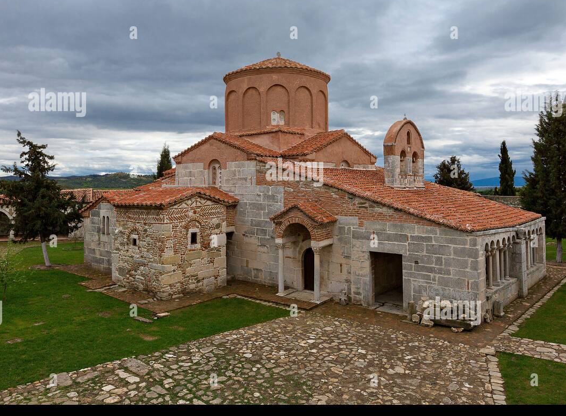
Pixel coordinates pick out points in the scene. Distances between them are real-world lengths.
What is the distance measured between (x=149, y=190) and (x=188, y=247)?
4.30 m

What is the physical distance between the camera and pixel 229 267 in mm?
16569

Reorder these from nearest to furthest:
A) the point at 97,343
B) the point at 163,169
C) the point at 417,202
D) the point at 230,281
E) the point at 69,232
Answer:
the point at 97,343 → the point at 417,202 → the point at 230,281 → the point at 69,232 → the point at 163,169

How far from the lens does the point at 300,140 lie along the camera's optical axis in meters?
17.9

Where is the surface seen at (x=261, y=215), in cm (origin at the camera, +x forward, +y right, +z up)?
(1525, -87, -29)

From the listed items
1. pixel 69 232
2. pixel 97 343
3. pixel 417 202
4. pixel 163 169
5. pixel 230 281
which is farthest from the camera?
pixel 163 169

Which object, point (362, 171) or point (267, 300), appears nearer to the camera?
point (267, 300)

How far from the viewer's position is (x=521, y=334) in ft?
32.9

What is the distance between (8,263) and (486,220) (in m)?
16.5

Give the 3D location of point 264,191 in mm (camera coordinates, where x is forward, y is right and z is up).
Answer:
(15102, -713, 670)

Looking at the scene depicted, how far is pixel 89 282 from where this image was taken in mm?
15744

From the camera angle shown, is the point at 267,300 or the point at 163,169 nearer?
the point at 267,300

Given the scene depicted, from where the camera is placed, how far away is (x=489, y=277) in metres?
11.9

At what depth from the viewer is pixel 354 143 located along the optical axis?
18.5m

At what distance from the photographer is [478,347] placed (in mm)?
9165

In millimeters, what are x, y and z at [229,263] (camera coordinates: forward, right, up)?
(16563, -2323, -2368)

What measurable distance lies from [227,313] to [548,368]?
27.4 feet

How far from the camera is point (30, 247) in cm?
2589

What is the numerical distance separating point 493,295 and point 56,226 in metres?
18.8

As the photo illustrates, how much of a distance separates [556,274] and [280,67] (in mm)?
15959

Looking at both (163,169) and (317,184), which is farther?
(163,169)

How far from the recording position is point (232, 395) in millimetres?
6947

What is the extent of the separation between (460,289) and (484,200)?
6.86m
